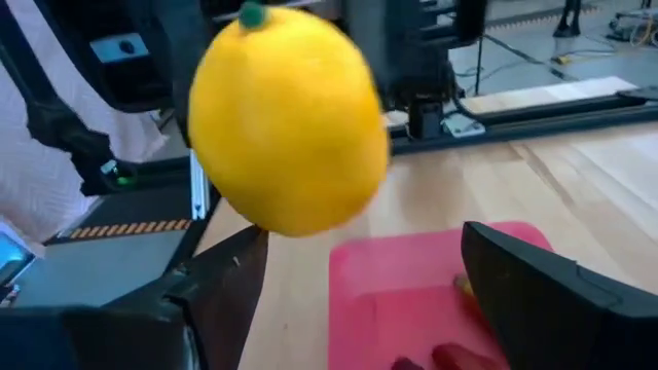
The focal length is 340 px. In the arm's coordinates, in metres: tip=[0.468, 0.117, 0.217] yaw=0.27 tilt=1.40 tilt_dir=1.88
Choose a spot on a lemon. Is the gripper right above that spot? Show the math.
Lemon: pixel (289, 120)
Going straight down, the gripper lands at: (359, 243)
Offset right in the image ~ -0.010 m
Offset up in the image ~ -0.012 m (as if seen from straight overhead; perspective puts the point's pixel above the landing spot)
Image right, in the arm's axes = (cos(yaw), sin(yaw)) = (cos(0.27), sin(0.27)) = (0.964, 0.267)
Image up, in the arm's axes = (-sin(yaw), cos(yaw)) = (-0.267, 0.964)
Move = offset right * image right + offset up * image up = -0.010 * (0.964, 0.267) + (-0.012) * (-0.267, 0.964) = (-0.006, -0.014) m
Target = tip + move = (0.468, 0.117) + (-0.006, -0.014) = (0.462, 0.103) m
Distance to move = sqrt((-0.006)**2 + (-0.014)**2) = 0.015 m
Lined up (within 0.02 m)? 0.015 < 0.02, so yes
